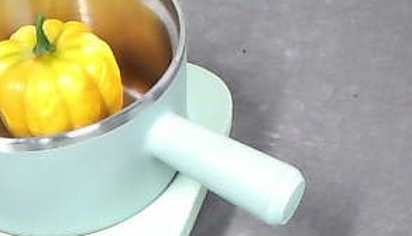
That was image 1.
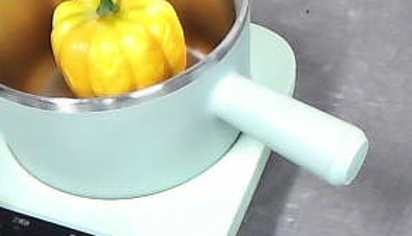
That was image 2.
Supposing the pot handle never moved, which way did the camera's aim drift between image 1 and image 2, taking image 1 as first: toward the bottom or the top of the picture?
the bottom
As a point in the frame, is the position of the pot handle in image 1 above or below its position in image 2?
below
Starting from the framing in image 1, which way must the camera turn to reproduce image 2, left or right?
left
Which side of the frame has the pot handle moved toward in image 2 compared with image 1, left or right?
right
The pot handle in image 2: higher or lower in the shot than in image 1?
higher
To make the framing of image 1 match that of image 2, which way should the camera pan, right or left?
left
